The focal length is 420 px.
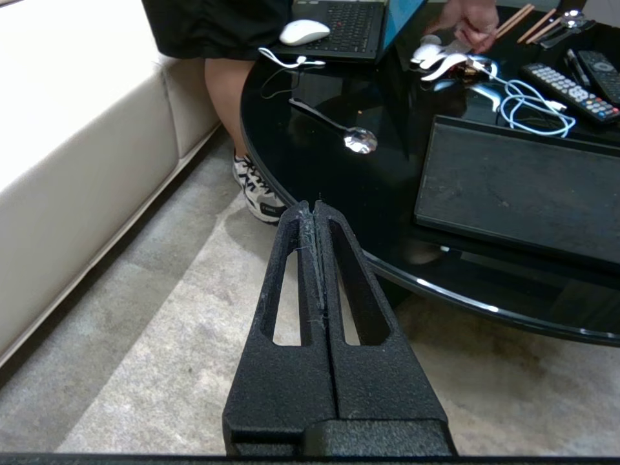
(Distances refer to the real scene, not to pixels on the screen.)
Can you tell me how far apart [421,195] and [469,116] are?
0.252m

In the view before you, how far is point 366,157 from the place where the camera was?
64.2 centimetres

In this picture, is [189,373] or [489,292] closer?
[489,292]

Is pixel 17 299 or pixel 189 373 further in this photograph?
pixel 189 373

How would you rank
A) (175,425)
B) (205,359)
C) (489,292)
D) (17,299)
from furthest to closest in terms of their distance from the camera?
(205,359)
(175,425)
(17,299)
(489,292)

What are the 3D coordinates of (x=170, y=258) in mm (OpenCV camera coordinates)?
(-367, 69, 1078)

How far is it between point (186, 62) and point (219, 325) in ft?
2.126

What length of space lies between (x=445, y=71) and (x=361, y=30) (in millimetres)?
231

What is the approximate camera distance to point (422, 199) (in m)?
0.572

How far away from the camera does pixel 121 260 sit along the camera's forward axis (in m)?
1.065

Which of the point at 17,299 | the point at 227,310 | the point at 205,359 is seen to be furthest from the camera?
the point at 227,310

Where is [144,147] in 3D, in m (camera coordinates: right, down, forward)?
(-0.393, -0.201, 0.973)

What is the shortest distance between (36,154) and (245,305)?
0.537 m

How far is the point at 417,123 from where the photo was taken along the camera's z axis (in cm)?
71.8

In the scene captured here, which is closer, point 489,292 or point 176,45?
point 489,292

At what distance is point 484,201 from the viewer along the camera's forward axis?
573mm

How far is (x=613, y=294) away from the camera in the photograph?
0.481m

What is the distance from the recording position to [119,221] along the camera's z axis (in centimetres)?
96.7

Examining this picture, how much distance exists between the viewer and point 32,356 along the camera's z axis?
0.873m

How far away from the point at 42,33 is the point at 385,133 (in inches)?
35.69

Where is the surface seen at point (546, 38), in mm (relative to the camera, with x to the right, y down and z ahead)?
(528, -435, 991)

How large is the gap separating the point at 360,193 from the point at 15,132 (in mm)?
603

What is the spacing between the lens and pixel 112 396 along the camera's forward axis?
0.818 metres
